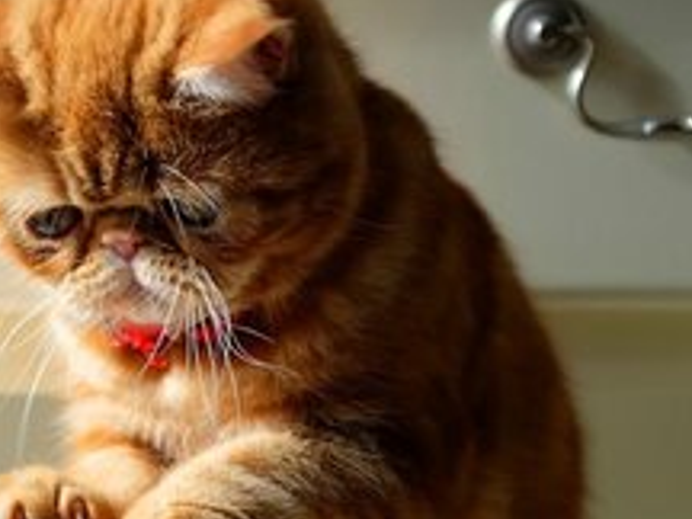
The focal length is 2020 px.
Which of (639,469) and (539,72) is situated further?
(639,469)

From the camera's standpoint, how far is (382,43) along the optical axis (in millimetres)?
985

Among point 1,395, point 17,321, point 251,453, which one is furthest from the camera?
point 1,395

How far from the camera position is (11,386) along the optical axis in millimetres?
1156

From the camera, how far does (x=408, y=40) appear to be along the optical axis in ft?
3.23

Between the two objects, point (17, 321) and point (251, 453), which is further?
point (17, 321)

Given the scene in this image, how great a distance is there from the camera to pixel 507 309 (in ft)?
3.32

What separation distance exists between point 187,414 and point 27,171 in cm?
14

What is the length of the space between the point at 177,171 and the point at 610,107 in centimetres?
24

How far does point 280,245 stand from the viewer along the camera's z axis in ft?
2.94

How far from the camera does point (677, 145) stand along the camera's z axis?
1005 millimetres

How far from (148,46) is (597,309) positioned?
33cm

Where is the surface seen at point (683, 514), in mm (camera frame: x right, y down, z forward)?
(224, 170, 1369)

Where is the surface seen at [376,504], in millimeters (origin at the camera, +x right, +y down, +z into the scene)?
(14, 107, 888)

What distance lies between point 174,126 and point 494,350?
230 millimetres

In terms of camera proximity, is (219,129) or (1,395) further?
(1,395)

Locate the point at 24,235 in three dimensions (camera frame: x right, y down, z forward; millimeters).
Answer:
(-146, -11, 911)

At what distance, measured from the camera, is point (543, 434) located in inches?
41.3

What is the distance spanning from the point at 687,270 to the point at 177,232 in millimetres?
281

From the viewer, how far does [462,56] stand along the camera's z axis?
985 mm

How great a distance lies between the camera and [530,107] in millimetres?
993

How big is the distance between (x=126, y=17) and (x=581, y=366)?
366mm

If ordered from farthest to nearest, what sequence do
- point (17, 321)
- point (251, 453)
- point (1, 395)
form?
point (1, 395) > point (17, 321) > point (251, 453)
